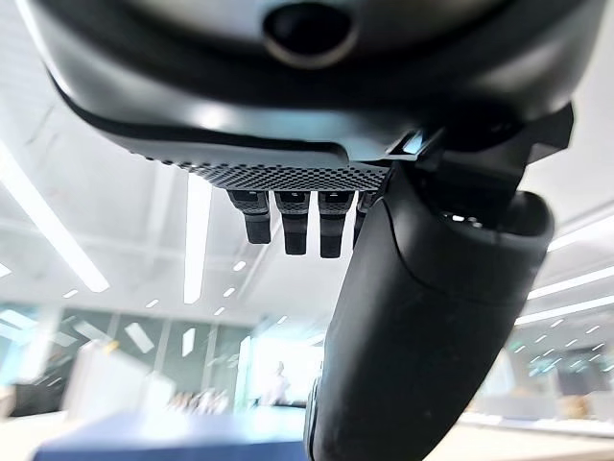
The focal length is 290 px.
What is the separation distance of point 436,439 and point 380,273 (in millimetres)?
47

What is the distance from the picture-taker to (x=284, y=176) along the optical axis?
0.087 meters

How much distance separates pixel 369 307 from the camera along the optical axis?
0.065m

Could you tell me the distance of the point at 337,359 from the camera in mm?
76

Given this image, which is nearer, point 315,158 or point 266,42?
point 266,42

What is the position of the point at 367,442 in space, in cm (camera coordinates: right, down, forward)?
(1.2, 5.3, 7.6)

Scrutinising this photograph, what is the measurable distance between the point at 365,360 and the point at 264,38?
0.215ft

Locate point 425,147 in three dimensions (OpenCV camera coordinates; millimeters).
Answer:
(20, -18, 57)

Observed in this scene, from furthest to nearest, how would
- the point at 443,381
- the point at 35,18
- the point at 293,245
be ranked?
the point at 293,245
the point at 443,381
the point at 35,18

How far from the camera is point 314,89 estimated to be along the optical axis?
0.164ft

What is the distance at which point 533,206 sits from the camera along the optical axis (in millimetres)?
58

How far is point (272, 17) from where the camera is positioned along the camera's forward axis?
4.2 centimetres

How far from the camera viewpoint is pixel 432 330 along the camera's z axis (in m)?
0.061

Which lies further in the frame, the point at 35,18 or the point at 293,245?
the point at 293,245

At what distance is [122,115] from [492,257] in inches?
2.95

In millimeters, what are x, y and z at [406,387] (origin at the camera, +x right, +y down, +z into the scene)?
(20, 34, 67)

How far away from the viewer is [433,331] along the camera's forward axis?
2.39 inches

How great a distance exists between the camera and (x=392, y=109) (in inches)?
2.01

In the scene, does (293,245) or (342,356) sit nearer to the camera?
(342,356)

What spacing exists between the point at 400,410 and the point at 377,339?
0.020m

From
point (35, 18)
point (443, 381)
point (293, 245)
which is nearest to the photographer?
point (35, 18)

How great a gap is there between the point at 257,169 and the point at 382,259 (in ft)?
0.139

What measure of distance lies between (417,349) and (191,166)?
71mm
